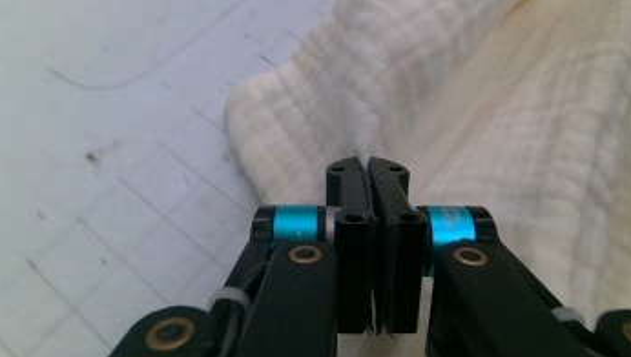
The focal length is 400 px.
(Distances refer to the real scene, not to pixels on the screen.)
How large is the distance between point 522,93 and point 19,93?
0.21 metres

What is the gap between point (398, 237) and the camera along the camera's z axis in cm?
7.6

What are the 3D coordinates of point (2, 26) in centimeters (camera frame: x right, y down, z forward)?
(-14.8, -7.2, 18.8)

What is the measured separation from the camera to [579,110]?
0.485 feet

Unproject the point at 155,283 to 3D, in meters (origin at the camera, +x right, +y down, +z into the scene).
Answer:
(-0.054, 0.035, 0.134)

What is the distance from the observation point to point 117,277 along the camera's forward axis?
0.444 feet

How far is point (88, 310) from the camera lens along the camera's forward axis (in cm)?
13.1

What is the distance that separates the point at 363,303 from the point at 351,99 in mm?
76

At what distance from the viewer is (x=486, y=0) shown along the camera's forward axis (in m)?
0.16

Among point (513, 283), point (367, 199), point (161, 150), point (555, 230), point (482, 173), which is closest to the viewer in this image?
point (513, 283)

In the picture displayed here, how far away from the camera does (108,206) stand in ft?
0.48

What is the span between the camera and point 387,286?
0.08m

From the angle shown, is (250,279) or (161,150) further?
(161,150)

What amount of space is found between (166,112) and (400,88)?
0.316 feet

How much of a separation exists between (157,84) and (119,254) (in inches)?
2.96

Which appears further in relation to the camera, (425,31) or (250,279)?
(425,31)

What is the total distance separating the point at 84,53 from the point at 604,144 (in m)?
0.22

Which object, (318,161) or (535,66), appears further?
(535,66)

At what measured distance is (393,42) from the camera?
0.440ft

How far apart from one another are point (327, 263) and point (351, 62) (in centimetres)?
9.4

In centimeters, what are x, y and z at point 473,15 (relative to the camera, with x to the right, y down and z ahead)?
(6.3, -6.5, 15.5)

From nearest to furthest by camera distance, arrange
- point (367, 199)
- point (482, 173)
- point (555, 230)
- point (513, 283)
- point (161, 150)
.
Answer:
1. point (513, 283)
2. point (367, 199)
3. point (555, 230)
4. point (482, 173)
5. point (161, 150)

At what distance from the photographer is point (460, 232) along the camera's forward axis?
80mm
